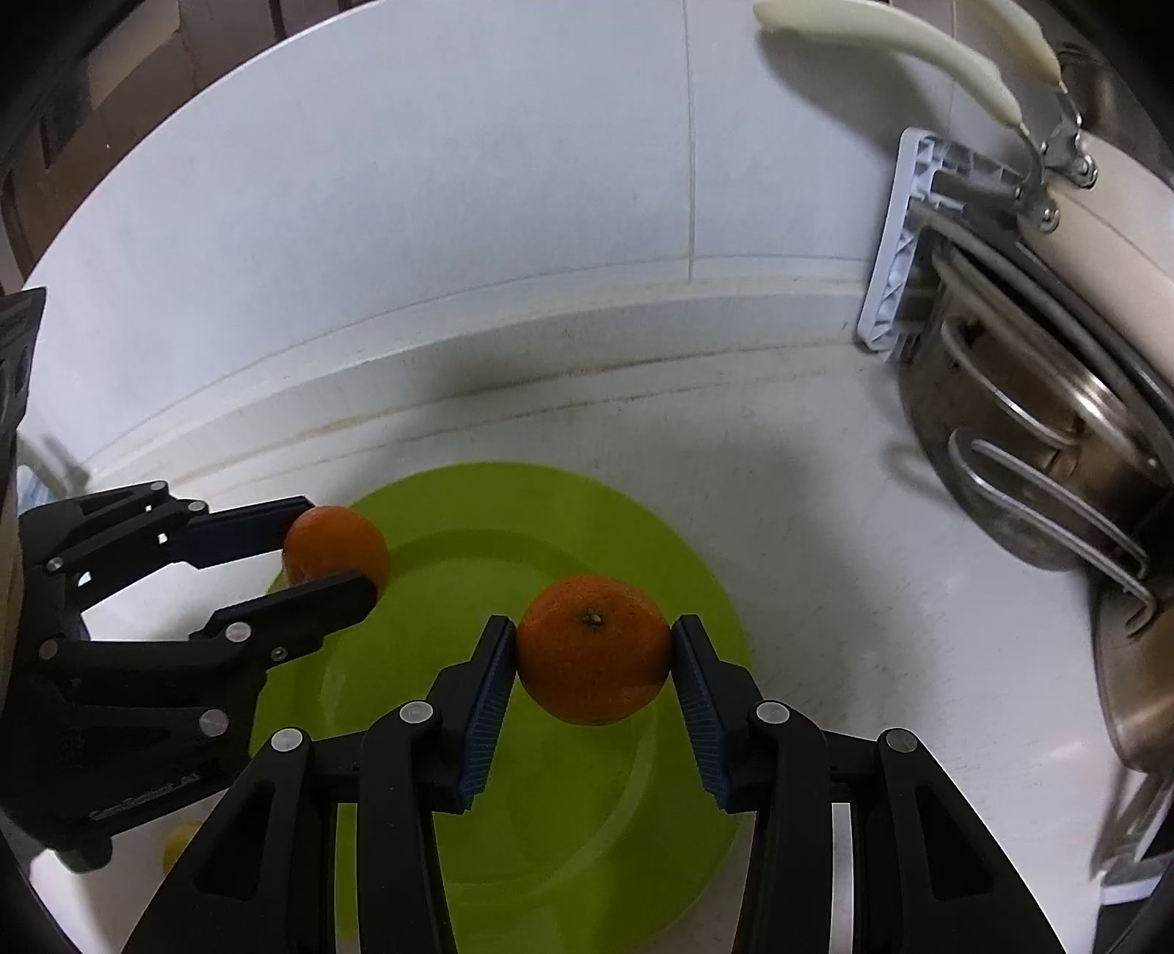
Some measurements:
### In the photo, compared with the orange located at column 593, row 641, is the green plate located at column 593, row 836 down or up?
down

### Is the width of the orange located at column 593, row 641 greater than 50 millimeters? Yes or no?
no

